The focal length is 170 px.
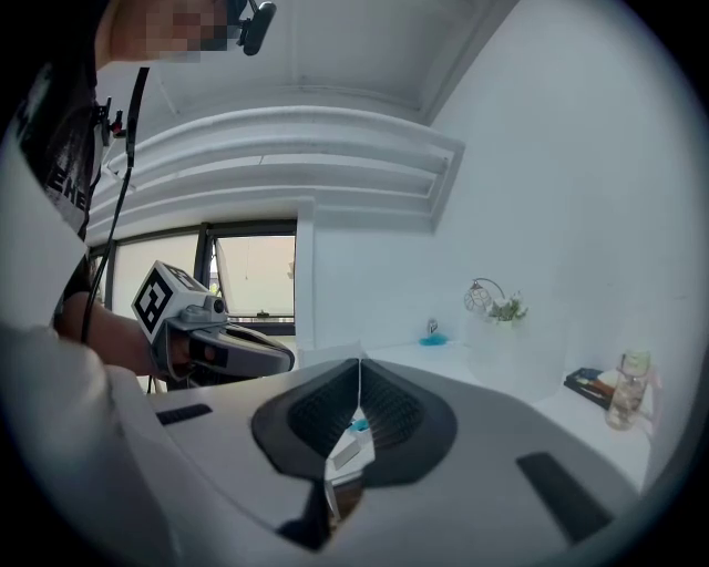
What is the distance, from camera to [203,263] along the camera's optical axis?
1161 mm

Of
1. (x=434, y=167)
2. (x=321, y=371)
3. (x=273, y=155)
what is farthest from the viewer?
(x=434, y=167)

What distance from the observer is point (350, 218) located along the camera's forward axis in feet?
3.83

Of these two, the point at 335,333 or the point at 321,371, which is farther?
the point at 335,333

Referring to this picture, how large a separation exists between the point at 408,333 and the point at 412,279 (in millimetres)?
389

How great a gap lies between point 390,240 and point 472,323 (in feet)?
2.58

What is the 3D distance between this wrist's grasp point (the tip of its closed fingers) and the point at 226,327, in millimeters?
181

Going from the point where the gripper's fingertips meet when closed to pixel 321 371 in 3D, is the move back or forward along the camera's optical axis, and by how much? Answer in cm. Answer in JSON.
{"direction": "back", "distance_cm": 2.1}

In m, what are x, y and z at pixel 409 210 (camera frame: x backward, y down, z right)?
(-1.260, -0.561, 0.425)

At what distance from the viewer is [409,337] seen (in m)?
1.12

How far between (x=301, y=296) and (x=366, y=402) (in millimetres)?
969

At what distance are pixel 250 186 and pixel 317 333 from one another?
119.2 cm

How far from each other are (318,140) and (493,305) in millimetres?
1262

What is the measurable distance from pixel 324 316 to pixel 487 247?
104.5cm

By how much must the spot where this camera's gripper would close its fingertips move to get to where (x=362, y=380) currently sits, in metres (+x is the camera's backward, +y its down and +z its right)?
(0.009, 0.011, 0.011)

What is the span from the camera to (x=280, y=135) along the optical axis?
0.78 meters

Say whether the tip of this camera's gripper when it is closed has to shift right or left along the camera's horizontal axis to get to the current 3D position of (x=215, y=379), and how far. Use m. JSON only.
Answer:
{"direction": "left", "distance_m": 0.163}

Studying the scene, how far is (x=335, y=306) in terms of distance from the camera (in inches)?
41.90

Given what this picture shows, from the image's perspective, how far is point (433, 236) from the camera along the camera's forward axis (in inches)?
49.69

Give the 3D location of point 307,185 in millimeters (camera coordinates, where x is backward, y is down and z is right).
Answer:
(-1137, -718, -372)

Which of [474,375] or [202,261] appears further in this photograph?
[202,261]

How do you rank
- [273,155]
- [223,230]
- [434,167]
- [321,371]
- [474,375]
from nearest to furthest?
1. [321,371]
2. [474,375]
3. [273,155]
4. [434,167]
5. [223,230]

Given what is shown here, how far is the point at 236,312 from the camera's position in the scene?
1.46 metres

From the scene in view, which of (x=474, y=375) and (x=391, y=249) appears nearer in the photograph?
(x=474, y=375)

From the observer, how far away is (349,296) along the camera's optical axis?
42.78 inches

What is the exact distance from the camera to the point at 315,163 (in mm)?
1023

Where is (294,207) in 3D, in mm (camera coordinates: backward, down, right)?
(-1136, -538, -463)
